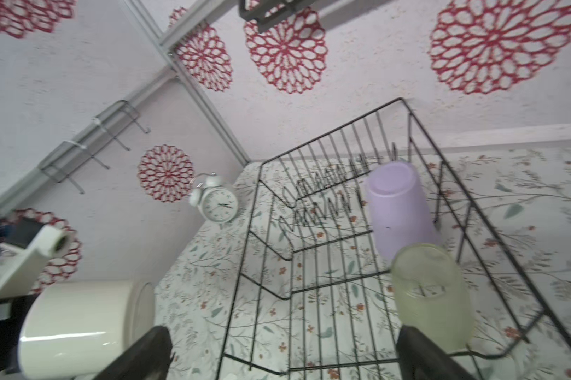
(1) If the gripper swept sideways toward the lilac tumbler at <400, 208>, which of its sides, right or left, would the gripper reach last, as seen from the camera?
Solution: right
(2) Starting a slow upward pan at the bottom of the picture, which would a viewer see before the other: the frosted beige tumbler at <429, 296> or the lilac tumbler at <400, 208>?
Solution: the frosted beige tumbler
